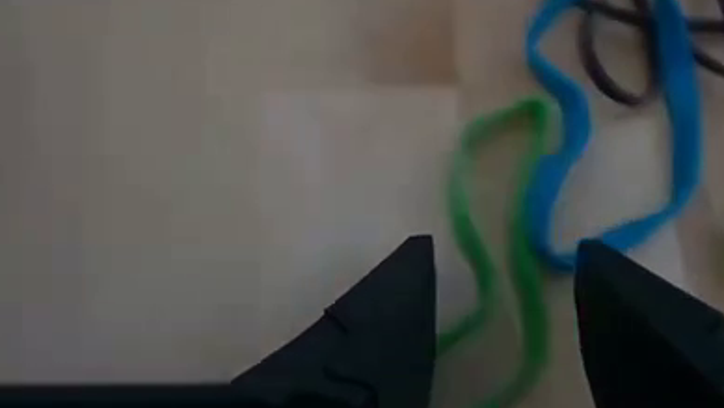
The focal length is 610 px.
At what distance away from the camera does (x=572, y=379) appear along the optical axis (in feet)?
0.356

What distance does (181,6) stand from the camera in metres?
0.131

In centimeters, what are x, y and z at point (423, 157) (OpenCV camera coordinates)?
(1.3, -0.9, 12.2)

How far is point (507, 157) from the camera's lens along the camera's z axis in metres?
0.121

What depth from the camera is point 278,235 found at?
0.116 meters

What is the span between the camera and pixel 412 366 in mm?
81

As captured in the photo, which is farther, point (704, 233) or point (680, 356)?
point (704, 233)

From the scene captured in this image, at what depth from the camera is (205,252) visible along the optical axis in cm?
11.5

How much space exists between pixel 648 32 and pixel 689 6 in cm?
1.6

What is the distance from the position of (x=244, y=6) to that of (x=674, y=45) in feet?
0.314

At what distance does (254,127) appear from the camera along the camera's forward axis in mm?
123

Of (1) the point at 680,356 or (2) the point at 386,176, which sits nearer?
(1) the point at 680,356

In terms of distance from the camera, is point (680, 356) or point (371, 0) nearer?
point (680, 356)

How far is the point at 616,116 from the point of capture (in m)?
0.124

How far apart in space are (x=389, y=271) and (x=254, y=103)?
0.052 meters

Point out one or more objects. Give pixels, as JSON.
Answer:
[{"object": "green band", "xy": [499, 315]}]

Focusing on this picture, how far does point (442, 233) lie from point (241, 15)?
0.063m

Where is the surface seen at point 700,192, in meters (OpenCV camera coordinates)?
(0.072, -0.002, 0.120)
